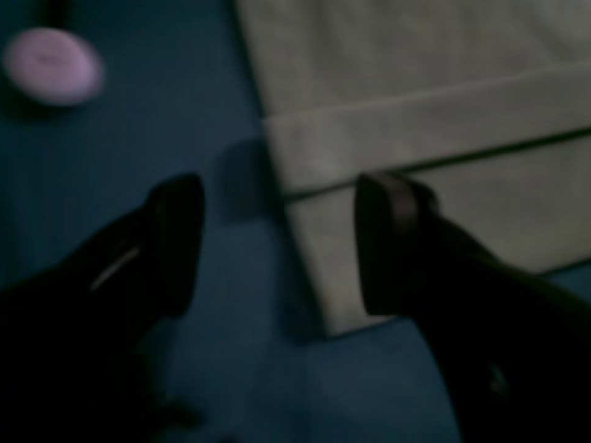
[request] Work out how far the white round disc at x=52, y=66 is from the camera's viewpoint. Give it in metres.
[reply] I'd say 0.155 metres.
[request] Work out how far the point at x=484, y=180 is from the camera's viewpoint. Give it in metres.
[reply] I'd say 0.187 metres.
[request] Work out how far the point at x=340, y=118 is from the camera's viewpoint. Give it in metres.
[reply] I'd say 0.182 metres.
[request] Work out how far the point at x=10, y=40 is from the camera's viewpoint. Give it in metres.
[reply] I'd say 0.169 metres.
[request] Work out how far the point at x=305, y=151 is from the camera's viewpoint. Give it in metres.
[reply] I'd say 0.177 metres.
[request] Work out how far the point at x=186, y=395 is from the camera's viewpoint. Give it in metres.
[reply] I'd say 0.161 metres.
